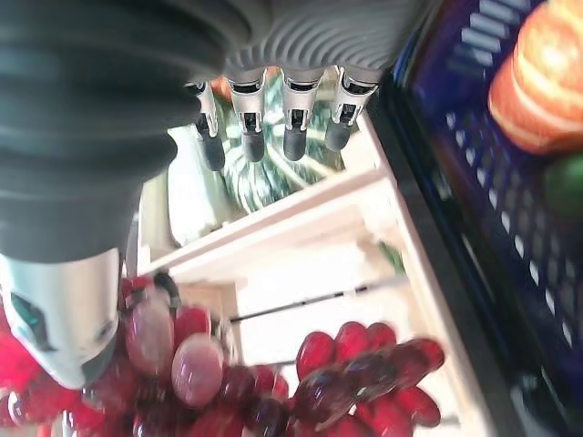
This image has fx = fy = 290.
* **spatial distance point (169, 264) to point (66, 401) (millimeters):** 292
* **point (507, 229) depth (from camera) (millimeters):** 318
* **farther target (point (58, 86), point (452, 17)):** point (452, 17)
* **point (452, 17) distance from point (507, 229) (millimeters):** 228
